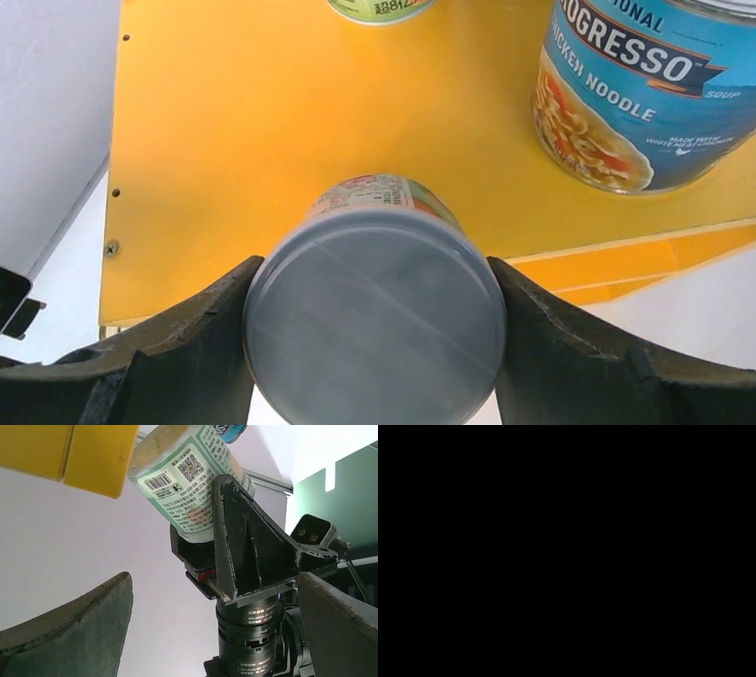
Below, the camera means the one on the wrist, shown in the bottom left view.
left/right shift for the held can near (x=189, y=469): left: 1.6 centimetres
end effector approach distance the held can near (x=189, y=469): 7.4 centimetres
